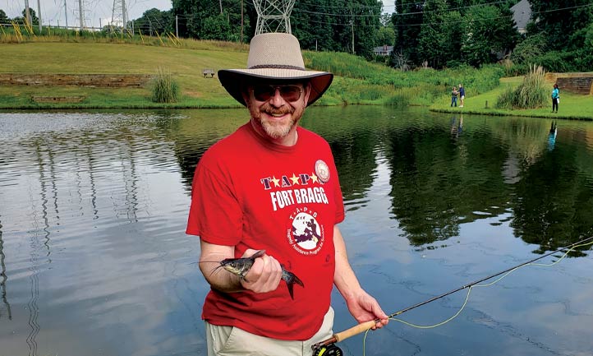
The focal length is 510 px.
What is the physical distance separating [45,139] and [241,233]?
20942 mm

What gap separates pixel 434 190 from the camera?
12617mm

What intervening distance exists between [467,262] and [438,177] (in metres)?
6.70

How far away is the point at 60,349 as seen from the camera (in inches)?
206

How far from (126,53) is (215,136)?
4010 cm

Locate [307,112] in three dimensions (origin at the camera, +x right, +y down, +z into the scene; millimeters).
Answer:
(830, -4919, 38125)

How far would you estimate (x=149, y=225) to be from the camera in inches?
374

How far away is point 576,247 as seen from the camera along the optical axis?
8.45 metres

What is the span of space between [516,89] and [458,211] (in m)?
28.1

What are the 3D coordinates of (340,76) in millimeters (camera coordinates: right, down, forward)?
(5465, -12667, 63344)

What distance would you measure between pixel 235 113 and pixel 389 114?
10929 millimetres

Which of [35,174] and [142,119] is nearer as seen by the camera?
[35,174]

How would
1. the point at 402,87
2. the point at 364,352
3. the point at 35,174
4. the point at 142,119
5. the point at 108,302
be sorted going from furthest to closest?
the point at 402,87 > the point at 142,119 > the point at 35,174 > the point at 108,302 > the point at 364,352

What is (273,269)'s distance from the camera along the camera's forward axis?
212cm

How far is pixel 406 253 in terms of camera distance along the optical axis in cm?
813

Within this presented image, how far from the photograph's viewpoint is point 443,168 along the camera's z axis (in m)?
15.4

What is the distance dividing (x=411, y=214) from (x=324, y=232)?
801cm

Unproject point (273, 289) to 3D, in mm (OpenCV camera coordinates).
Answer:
(-100, 476, 2170)

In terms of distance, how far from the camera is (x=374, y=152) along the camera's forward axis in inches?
729

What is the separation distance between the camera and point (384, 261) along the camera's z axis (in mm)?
7820

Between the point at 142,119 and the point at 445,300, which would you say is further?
the point at 142,119

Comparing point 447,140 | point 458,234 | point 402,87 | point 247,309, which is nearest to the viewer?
point 247,309

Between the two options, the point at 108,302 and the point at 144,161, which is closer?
the point at 108,302
